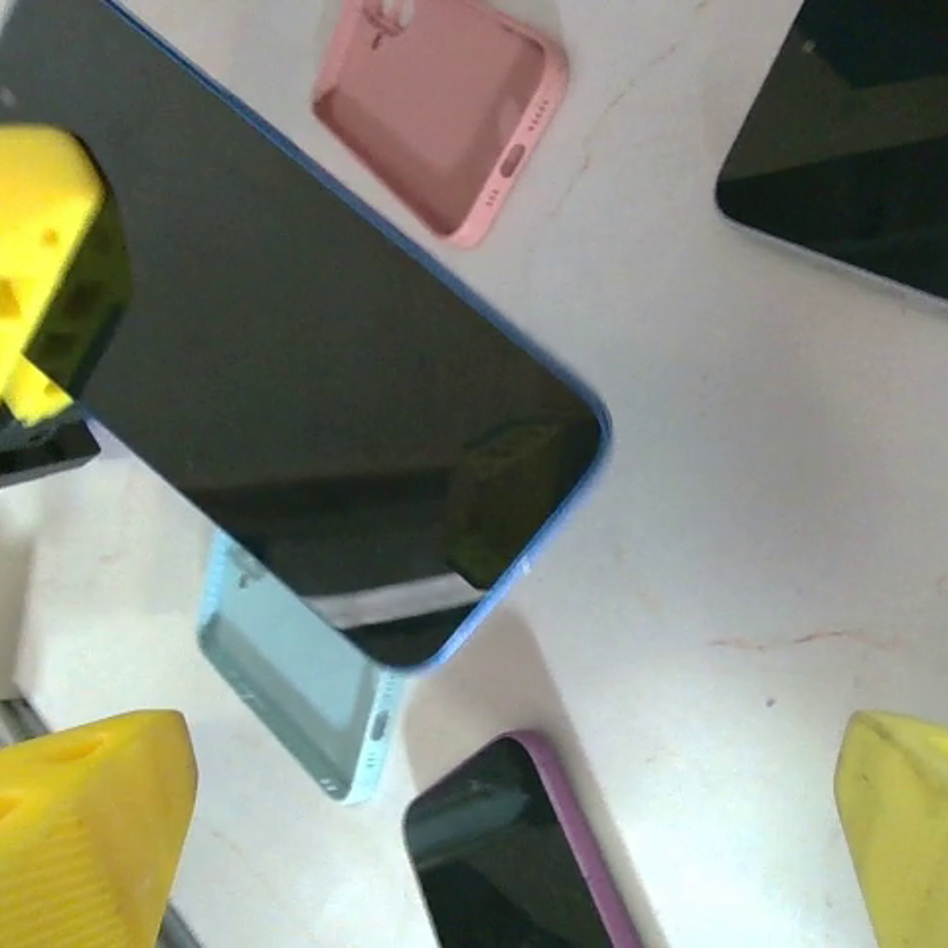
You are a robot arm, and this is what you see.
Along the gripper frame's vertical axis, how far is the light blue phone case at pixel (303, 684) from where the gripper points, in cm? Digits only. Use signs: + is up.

-15.0

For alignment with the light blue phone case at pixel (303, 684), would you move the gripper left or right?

left

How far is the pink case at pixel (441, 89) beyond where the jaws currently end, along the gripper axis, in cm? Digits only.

26.3

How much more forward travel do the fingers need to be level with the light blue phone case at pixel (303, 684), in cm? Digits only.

17.8

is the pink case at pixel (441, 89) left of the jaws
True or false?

true

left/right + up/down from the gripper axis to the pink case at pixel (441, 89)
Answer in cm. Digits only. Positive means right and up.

(-2.9, 7.1)

